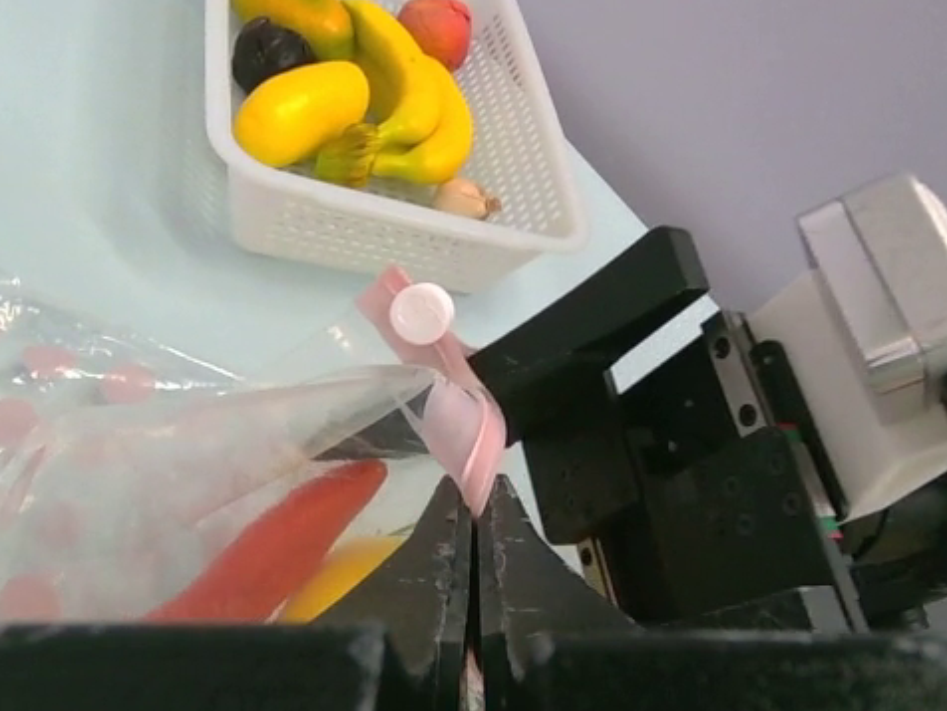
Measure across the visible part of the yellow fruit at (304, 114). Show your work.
True size ≈ 5.2 cm
Endpoints: (279, 77), (324, 142)
Apparent size = √((324 - 279)² + (142 - 77)²) = 79 px
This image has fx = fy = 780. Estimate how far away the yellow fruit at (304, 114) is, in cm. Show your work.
Depth = focal length × true size / apparent size = 780 × 5.2 / 79 = 51.3 cm
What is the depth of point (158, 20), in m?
0.593
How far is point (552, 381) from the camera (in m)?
0.222
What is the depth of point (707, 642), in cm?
3.4
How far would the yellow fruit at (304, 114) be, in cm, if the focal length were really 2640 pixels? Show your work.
Depth = focal length × true size / apparent size = 2640 × 5.2 / 79 = 173.8 cm
